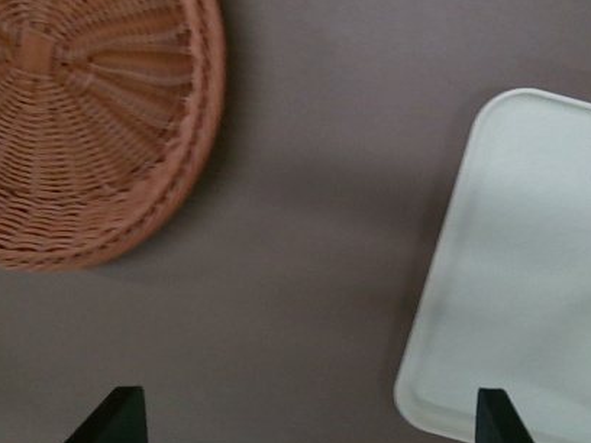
Please compare pixel column 588, row 309 and pixel column 99, row 301 and say which is nearer to the camera.
Pixel column 588, row 309.
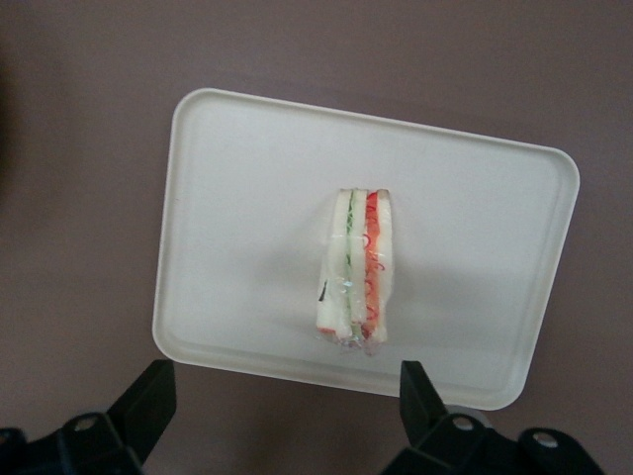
Please compare pixel column 170, row 394 and pixel column 205, row 21 and say which is nearer to the camera.
Pixel column 170, row 394.
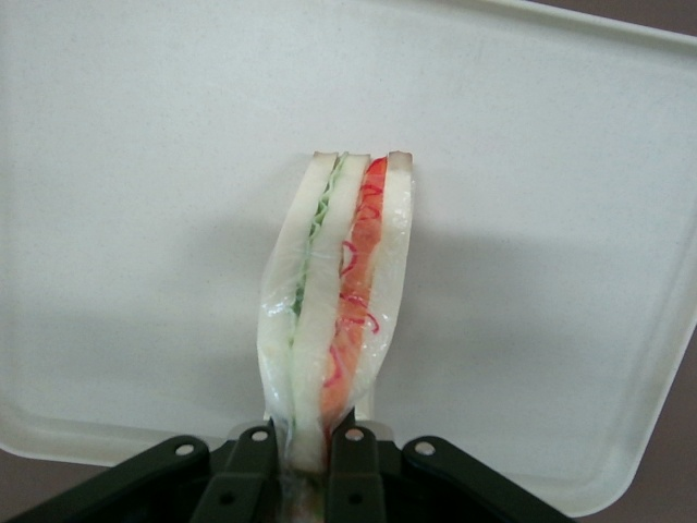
Please compare pixel column 405, row 210 and pixel column 193, row 280 and say which is nearer to the camera.
Pixel column 405, row 210.
